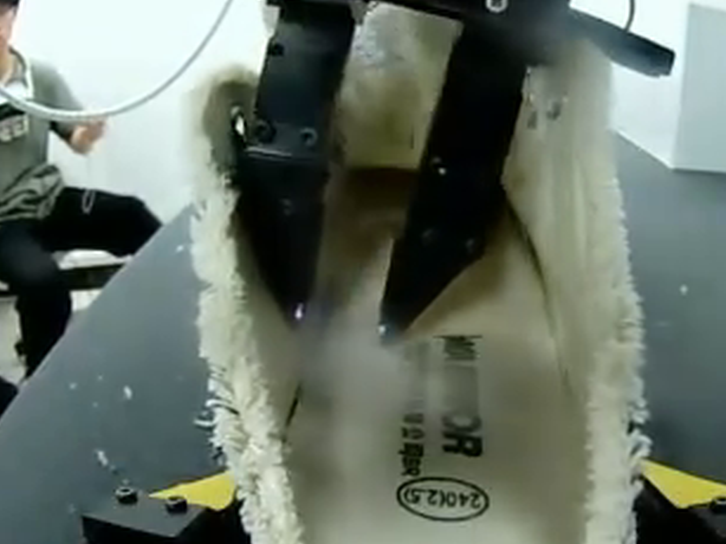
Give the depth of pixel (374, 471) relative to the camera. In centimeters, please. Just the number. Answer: 10.1
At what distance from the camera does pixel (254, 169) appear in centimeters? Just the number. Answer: 12.1
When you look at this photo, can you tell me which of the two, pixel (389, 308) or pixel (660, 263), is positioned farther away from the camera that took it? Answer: pixel (660, 263)
